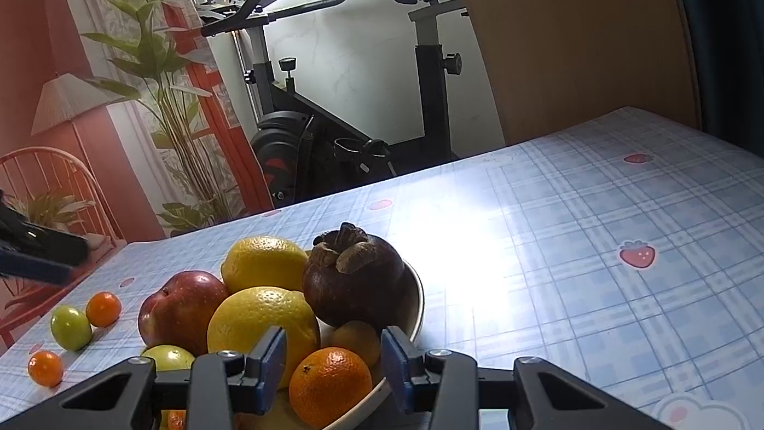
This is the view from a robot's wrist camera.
the plate-the back lemon closer to camera: plate
grip width for the mangosteen (centimetres): 6
closest between the checked tablecloth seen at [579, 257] and the small green fruit: checked tablecloth
distance the red apple seen at [183, 311] to the mangosteen seen at [355, 279] (centimetres): 11
measured depth of the red apple (centimetres): 23
